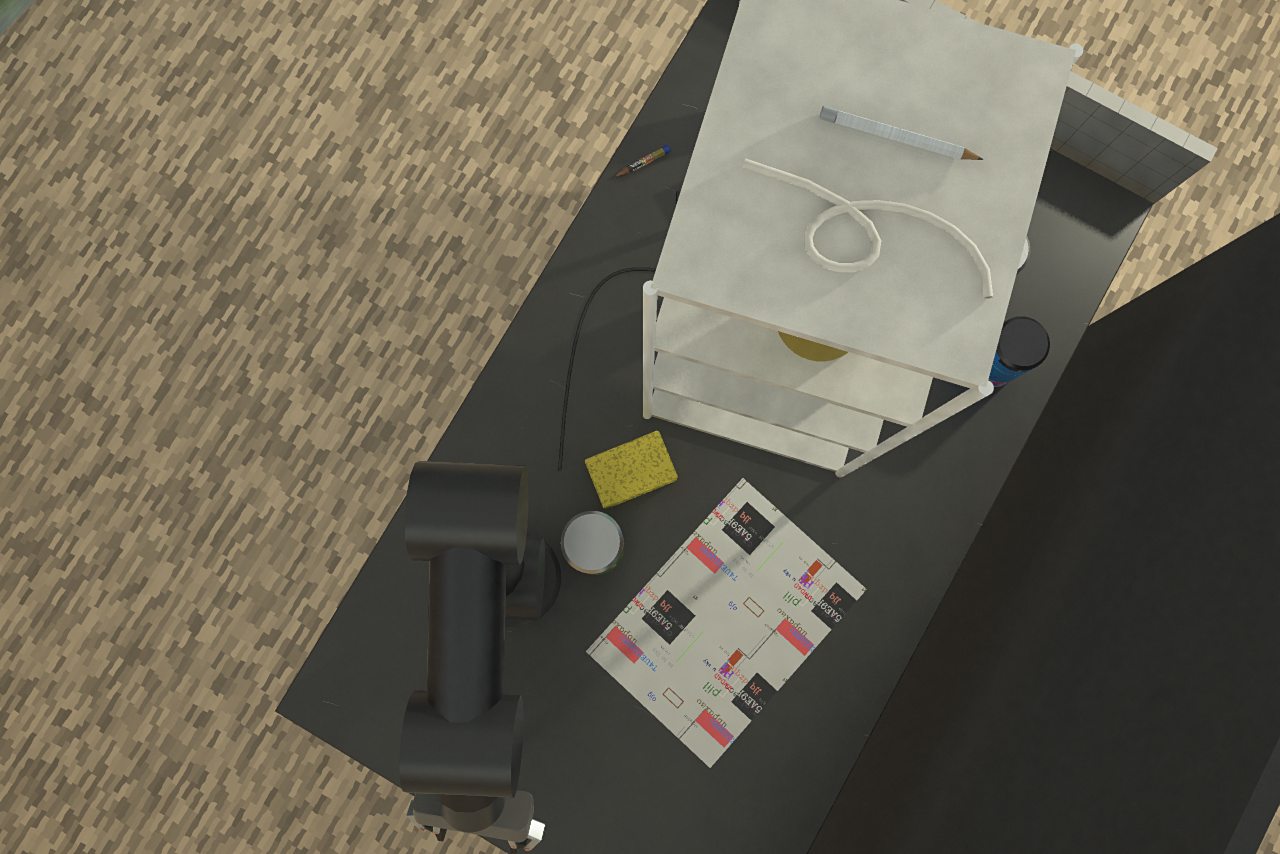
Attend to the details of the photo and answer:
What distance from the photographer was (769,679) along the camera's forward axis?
1.388 m

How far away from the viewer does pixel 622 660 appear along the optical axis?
1.392 m

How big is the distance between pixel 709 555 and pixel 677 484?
9.9cm

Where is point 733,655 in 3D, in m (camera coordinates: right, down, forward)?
(0.118, 0.287, 1.392)

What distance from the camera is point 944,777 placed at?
141.2 centimetres

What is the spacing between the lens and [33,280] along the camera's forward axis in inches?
96.25

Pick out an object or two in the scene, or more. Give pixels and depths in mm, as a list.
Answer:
- pencil (644, 161): 1476 mm

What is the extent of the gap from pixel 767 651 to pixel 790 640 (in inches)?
1.27

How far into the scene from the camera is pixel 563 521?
4.650 ft

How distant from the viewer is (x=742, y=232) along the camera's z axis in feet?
2.741

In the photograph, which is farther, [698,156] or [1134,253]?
[1134,253]

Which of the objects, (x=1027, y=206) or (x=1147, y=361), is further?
(x=1147, y=361)

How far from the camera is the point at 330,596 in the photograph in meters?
2.343

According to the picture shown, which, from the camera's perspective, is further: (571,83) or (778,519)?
(571,83)

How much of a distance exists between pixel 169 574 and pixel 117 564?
0.374ft

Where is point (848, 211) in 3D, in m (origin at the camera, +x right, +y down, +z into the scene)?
(0.157, -0.162, 0.832)

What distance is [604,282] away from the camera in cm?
145.9

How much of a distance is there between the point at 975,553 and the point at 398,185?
147.0 cm
